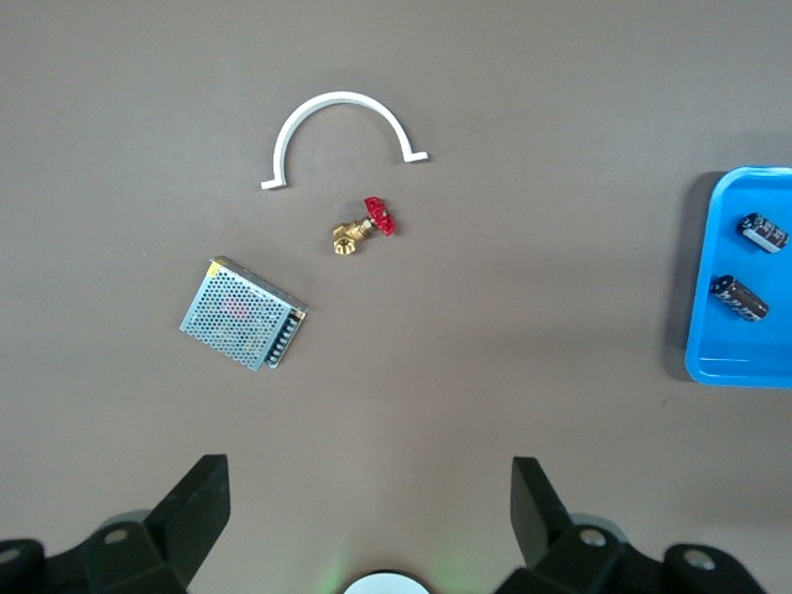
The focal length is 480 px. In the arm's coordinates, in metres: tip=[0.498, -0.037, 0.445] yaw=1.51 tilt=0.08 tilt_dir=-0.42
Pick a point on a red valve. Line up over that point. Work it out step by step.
Red valve: pixel (384, 222)
Going straight down, the gripper lands at: (402, 291)
Gap right in the image ~ -0.017 m
Gap up in the image ~ 0.089 m
Image right, in the arm's axes = (cos(yaw), sin(yaw)) = (cos(1.51), sin(1.51)) = (0.061, 0.998)
Image up, in the arm's axes = (-sin(yaw), cos(yaw)) = (-0.998, 0.061)
Move = gap right * image right + gap up * image up = -0.017 * (0.061, 0.998) + 0.089 * (-0.998, 0.061) = (-0.090, -0.012) m
Goal = tip + move = (0.498, -0.037) + (-0.090, -0.012) = (0.408, -0.049) m
Distance to move = sqrt((-0.090)**2 + (-0.012)**2) = 0.091 m
Lined up already (within 0.02 m)? 0.091 >= 0.02, so no
